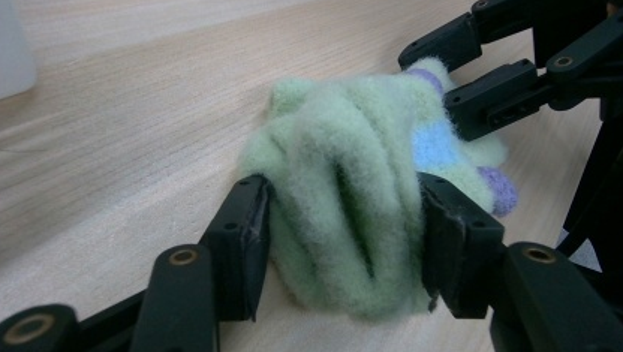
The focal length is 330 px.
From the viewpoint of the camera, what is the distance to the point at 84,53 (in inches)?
4.26

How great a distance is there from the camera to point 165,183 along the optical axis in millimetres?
104

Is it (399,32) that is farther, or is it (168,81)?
(399,32)

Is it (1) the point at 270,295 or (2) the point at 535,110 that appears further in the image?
(2) the point at 535,110

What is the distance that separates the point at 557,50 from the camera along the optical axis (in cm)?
16.2

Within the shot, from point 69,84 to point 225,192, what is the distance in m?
0.06

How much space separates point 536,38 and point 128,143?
191 millimetres

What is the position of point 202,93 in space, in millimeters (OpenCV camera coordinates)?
(-41, -31, 123)

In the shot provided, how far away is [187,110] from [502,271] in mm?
107

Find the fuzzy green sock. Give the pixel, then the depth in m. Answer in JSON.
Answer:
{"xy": [348, 213], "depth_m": 0.086}

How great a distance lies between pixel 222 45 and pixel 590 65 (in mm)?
137

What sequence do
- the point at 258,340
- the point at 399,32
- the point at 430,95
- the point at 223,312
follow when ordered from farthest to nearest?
the point at 399,32, the point at 430,95, the point at 258,340, the point at 223,312

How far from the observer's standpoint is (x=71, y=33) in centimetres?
10.9

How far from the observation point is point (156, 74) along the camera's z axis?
11.7 cm

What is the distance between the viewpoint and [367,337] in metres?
0.11

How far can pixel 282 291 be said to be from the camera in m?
0.11

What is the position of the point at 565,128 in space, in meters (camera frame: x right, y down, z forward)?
(0.199, -0.038, 0.252)

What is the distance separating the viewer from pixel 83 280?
85 millimetres
